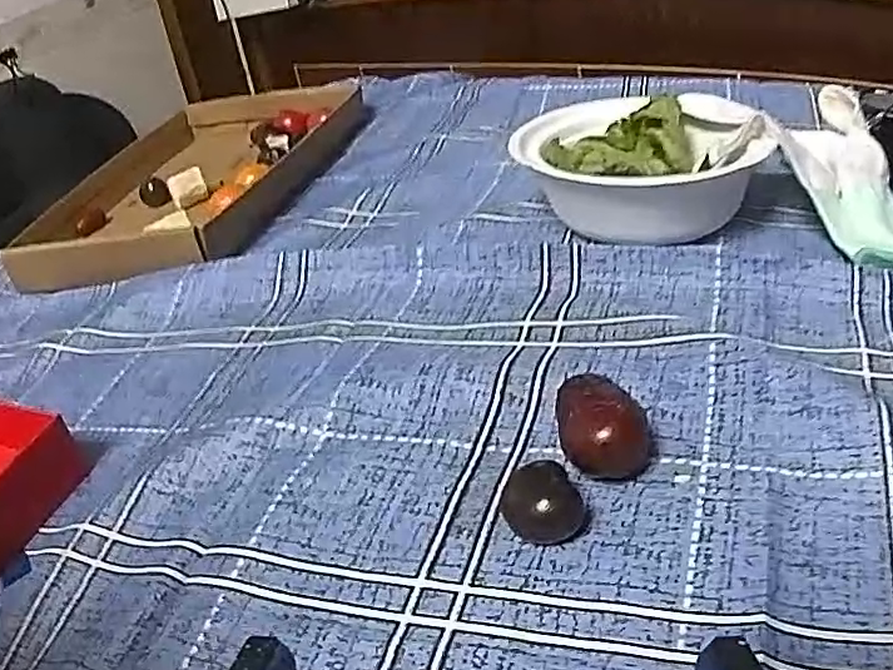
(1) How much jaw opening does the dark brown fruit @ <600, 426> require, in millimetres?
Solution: 31
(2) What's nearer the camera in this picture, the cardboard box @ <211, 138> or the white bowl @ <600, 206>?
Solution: white bowl
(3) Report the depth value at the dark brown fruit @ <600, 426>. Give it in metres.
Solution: 0.26
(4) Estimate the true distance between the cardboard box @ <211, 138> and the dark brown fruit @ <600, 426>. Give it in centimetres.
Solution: 60
